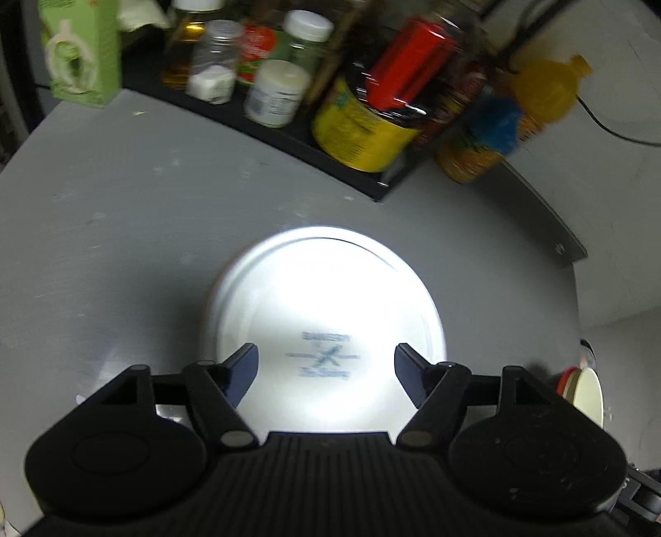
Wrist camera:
**how far is the point at (x=200, y=390) from the point at (x=268, y=201) in real life
Reply in plain English.**
Taking depth into account, the point at (x=268, y=201) and the point at (x=200, y=390) are 22.6 cm apart.

**Which of the point at (x=200, y=390) and the point at (x=509, y=270) is at the greater distance from the camera? Reply in plain English.**
Given the point at (x=200, y=390) and the point at (x=509, y=270), the farther one from the lens is the point at (x=509, y=270).

**depth of the point at (x=282, y=376)
Reply in plain English.**
Measured from the camera, the point at (x=282, y=376) is 22.8 cm away.

**What's the depth of the point at (x=268, y=201) in this frame? Reply in plain English.**
The range from the camera to the point at (x=268, y=201) is 28.2 cm.

**Find which of the point at (x=559, y=212) and the point at (x=232, y=261) lies farther from the camera. Reply in plain English.**
Of the point at (x=559, y=212) and the point at (x=232, y=261), the one sitting further away is the point at (x=559, y=212).

